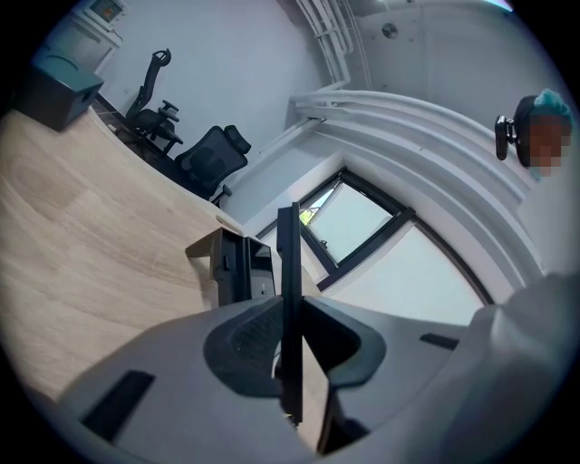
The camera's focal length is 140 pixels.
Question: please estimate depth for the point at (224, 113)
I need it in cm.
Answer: The estimated depth of the point at (224, 113) from the camera is 130.4 centimeters.

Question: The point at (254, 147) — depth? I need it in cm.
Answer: The range from the camera to the point at (254, 147) is 179.1 centimeters.

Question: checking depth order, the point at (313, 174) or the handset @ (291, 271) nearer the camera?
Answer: Of the two, the point at (313, 174) and the handset @ (291, 271), the one nearest the camera is the handset @ (291, 271).

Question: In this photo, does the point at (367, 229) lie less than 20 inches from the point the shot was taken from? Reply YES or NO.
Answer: NO.

